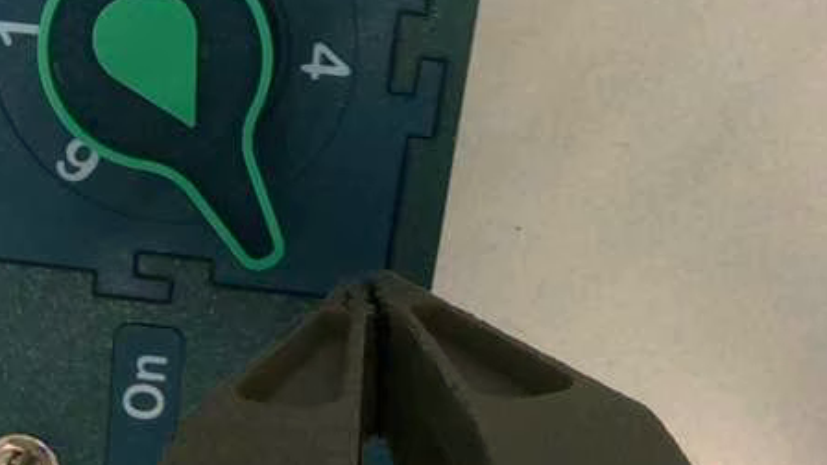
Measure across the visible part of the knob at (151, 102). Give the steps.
Real size ~ 3.8 cm
Edge pixels: (52, 107), (268, 98)
Size in the image = sqrt((268 - 52)**2 + (107 - 98)**2) = 216 px
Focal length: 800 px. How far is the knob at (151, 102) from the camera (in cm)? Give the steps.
Depth = focal length * real size / size in the image = 800 * 3.8 / 216 = 14.1 cm
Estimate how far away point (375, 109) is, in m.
0.165
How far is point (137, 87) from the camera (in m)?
0.142
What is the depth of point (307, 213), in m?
0.170
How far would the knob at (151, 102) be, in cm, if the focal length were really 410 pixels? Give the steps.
Depth = focal length * real size / size in the image = 410 * 3.8 / 216 = 7.2 cm
